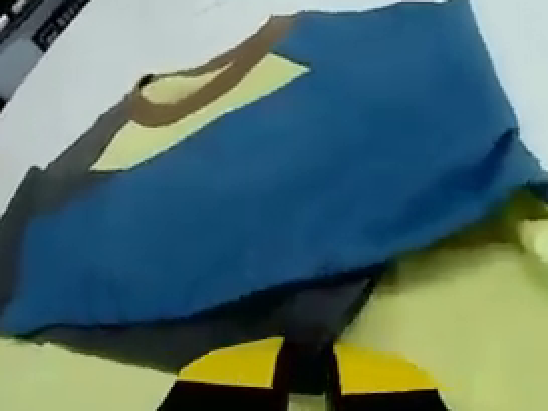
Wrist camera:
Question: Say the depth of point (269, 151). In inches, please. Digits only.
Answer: 7.7

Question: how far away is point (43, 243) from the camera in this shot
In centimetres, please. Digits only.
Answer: 25.5

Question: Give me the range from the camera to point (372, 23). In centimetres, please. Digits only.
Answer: 22.2

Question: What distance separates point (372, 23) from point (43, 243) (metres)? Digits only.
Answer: 0.252

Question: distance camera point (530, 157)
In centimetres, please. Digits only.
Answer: 11.7

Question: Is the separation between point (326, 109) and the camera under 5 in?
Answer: no

